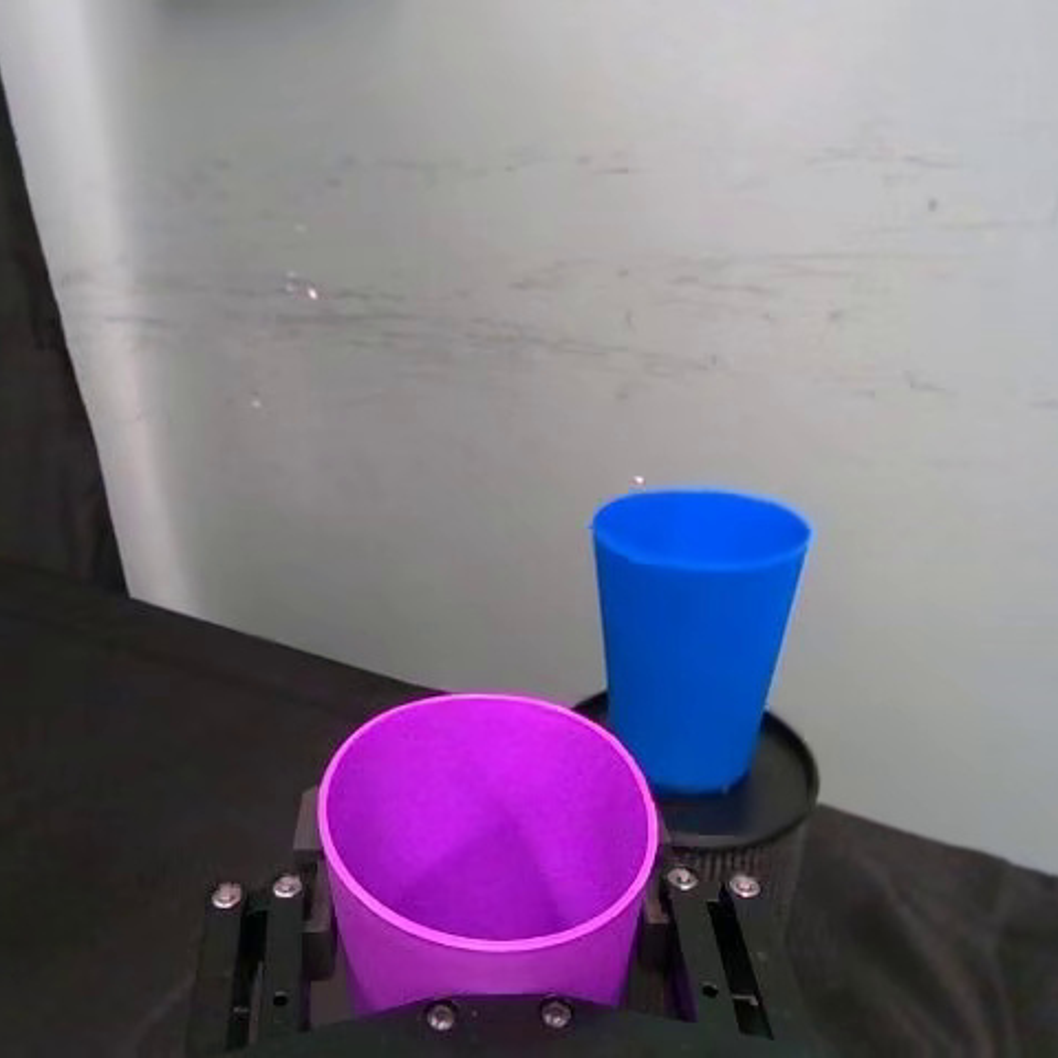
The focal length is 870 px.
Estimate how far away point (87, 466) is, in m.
0.923
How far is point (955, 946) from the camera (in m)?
0.322
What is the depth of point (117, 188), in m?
0.889
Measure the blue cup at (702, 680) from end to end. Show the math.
Physical size ≈ 9.6 cm
Edges: (702, 492), (702, 792)
Apparent size = 792 - 492 = 300 px
